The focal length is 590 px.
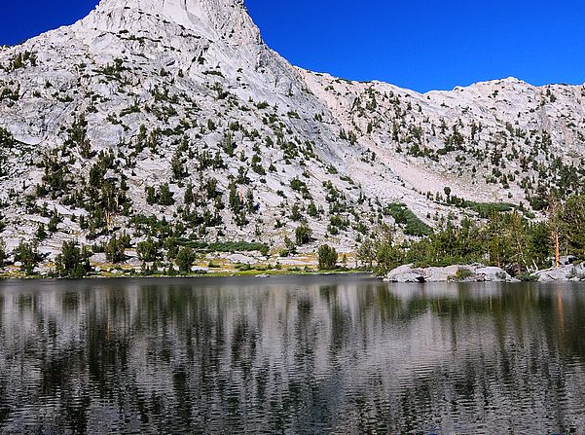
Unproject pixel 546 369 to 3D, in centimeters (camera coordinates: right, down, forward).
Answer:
(1578, 947, 3666)

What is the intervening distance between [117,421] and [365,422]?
1142 cm

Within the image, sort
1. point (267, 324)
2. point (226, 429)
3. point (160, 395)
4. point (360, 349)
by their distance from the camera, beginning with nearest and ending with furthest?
point (226, 429) → point (160, 395) → point (360, 349) → point (267, 324)

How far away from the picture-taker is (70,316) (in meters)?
69.0

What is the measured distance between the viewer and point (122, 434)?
2504 centimetres

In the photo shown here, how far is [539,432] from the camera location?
2489 cm

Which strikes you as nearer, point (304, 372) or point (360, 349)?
point (304, 372)

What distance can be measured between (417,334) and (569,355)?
14257 millimetres

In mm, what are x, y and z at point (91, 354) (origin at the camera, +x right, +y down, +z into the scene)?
(-15191, 10378, 43911)

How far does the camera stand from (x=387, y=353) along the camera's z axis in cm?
4327

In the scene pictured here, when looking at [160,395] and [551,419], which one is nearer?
[551,419]

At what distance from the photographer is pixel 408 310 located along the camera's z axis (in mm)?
71186

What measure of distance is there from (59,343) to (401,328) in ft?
101

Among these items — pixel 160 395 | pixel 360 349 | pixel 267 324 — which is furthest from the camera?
pixel 267 324

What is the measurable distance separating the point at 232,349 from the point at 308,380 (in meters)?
12.2

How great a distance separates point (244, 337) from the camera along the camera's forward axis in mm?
52396

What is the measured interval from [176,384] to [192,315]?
3523 centimetres

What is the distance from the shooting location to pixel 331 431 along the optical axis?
2567 cm

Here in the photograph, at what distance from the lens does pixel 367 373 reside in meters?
36.9

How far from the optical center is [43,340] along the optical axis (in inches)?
2007

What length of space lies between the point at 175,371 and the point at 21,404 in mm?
10065

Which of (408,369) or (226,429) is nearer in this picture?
(226,429)

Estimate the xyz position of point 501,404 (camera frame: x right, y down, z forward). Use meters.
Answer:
(10.45, 9.37, 29.44)
